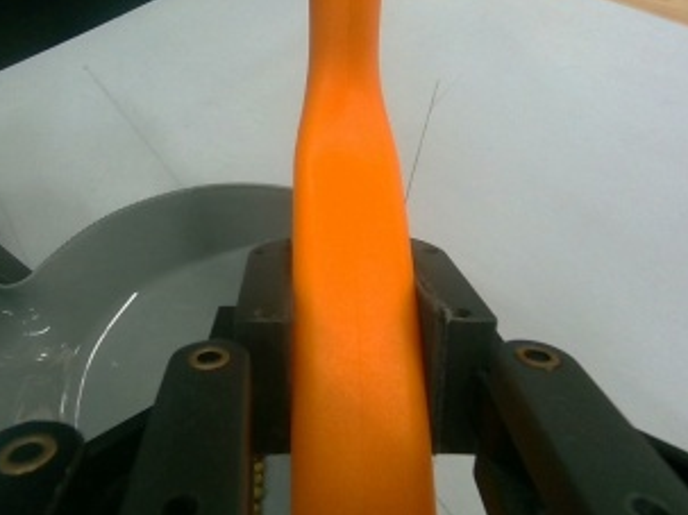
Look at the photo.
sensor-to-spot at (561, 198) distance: 24.5 centimetres.
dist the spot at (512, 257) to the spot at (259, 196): 11.8 centimetres.
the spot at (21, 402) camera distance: 18.0 centimetres.
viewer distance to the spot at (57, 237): 25.9 centimetres.
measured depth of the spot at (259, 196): 23.0 centimetres.
